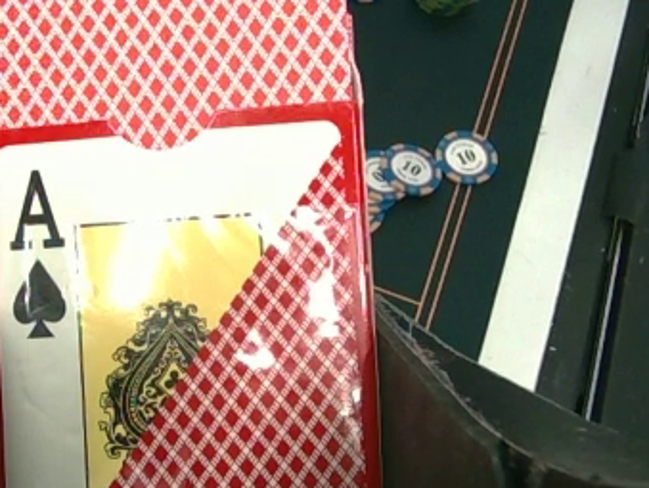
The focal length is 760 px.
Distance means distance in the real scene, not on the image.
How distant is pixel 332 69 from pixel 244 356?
0.163 ft

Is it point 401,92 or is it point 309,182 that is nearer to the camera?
point 309,182

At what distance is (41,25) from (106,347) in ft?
0.189

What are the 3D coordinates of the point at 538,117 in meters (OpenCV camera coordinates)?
(0.143, -0.086, 0.532)

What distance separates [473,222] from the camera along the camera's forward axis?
1.620 ft

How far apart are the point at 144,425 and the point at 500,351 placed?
0.369 m

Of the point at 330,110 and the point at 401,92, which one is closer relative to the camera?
the point at 330,110

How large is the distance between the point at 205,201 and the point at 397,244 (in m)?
0.364

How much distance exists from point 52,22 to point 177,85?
0.026m

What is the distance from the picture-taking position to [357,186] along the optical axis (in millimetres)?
125

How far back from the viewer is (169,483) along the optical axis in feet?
0.392

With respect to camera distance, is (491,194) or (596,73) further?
(596,73)

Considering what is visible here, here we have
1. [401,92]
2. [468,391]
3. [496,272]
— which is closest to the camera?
[468,391]

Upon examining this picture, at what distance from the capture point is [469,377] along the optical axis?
0.336ft

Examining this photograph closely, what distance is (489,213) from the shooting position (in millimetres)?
498

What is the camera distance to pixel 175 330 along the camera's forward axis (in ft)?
0.395

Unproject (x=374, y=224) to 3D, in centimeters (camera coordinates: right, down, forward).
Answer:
(3.0, -1.2, 48.1)

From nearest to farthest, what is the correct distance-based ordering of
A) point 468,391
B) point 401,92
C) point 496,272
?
point 468,391, point 496,272, point 401,92

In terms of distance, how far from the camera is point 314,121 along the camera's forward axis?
0.411 feet

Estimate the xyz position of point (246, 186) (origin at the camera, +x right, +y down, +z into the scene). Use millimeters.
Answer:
(-13, -9, 123)

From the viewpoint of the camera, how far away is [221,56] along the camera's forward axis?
0.126m

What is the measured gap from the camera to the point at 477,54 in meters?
0.549

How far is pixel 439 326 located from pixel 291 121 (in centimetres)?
35.2
